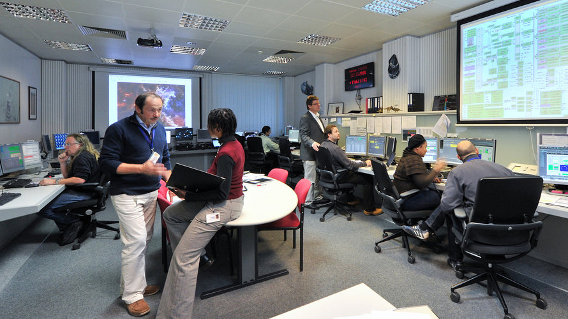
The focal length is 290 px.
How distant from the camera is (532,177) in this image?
1.87 m

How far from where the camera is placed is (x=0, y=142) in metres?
4.49

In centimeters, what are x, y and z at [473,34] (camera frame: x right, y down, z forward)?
(222, -146, 342)

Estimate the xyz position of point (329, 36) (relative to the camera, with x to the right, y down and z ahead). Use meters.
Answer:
(0.73, -1.97, 4.66)

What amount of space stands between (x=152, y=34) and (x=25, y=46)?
9.03ft

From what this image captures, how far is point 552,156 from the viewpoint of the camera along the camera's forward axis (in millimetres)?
2475

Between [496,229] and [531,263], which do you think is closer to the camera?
[496,229]

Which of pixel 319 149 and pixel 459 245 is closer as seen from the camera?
pixel 459 245

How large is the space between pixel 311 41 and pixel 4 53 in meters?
4.89

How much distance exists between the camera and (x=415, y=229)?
2.65 meters

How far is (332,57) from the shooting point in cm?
599

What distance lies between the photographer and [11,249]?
293 cm

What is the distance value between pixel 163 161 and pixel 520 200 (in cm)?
260

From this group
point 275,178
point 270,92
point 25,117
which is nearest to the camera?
point 275,178

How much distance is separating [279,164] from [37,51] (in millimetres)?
5182

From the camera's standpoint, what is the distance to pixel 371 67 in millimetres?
5473

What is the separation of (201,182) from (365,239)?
2.23m

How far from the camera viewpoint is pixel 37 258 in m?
2.77

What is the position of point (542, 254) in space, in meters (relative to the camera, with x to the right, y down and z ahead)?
(2.43, 0.89, 2.74)

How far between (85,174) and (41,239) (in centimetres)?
95

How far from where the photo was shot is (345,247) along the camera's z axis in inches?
120

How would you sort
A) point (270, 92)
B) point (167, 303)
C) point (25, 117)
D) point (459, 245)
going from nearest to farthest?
point (167, 303), point (459, 245), point (25, 117), point (270, 92)

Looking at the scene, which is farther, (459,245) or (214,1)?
(214,1)
